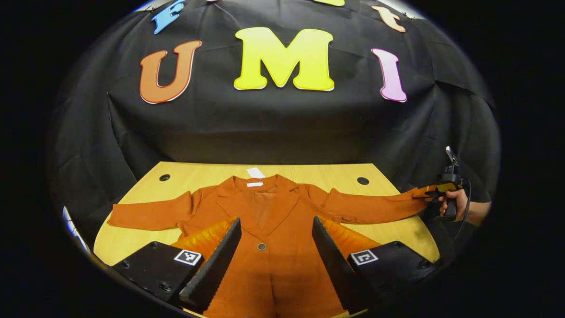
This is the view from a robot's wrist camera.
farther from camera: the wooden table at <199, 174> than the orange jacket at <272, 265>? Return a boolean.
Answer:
true
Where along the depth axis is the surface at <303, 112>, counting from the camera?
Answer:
I'd say 523 millimeters.
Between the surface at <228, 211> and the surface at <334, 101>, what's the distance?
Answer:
It comes to 539 millimeters.
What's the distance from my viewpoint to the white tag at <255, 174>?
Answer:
The depth is 609 millimeters.
